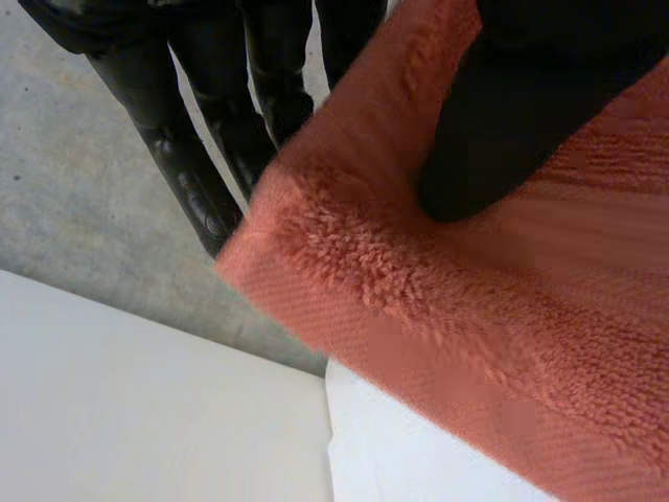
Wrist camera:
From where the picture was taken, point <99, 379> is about 16.8in away.
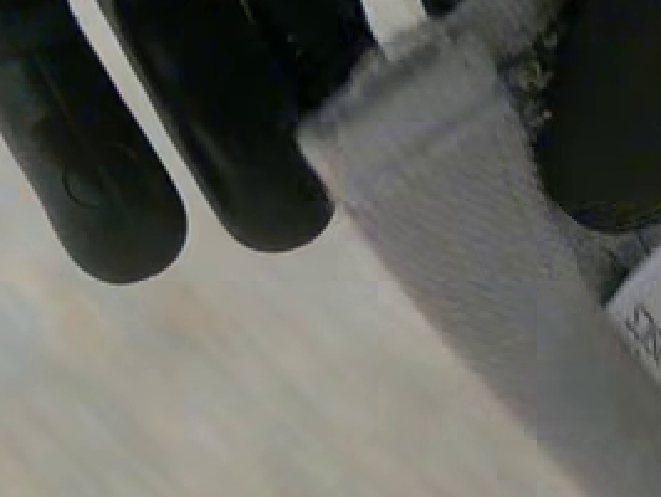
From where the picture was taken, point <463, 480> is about 22.9in away.
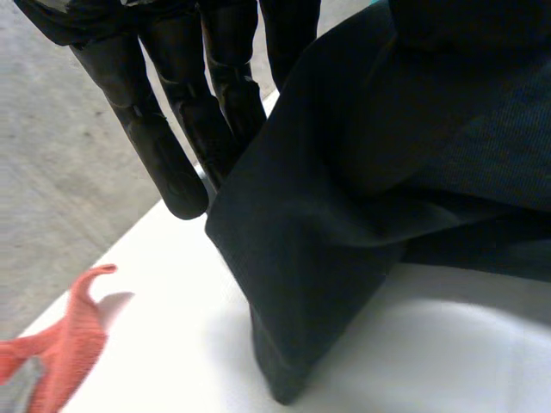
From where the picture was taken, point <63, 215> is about 19.5in away.
